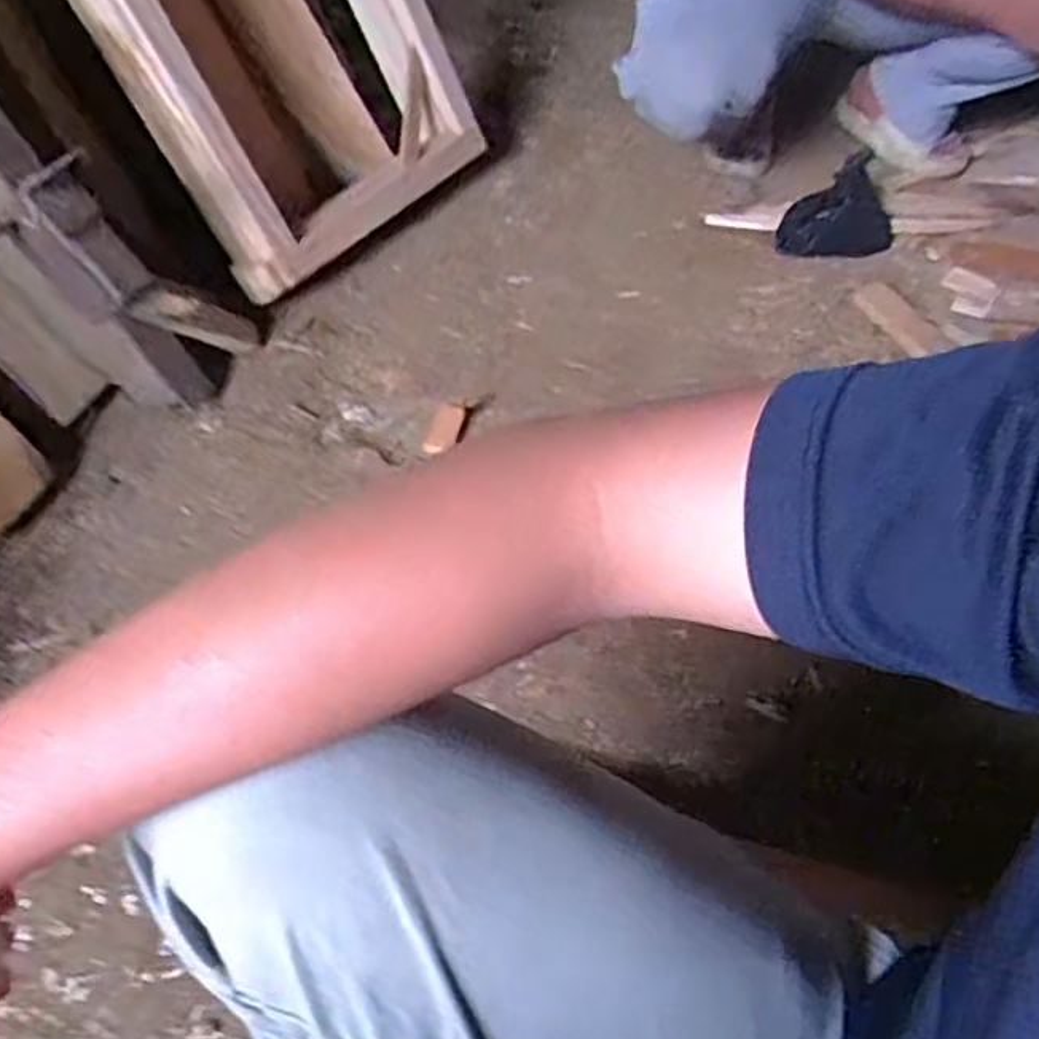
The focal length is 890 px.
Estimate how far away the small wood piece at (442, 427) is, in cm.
120.6
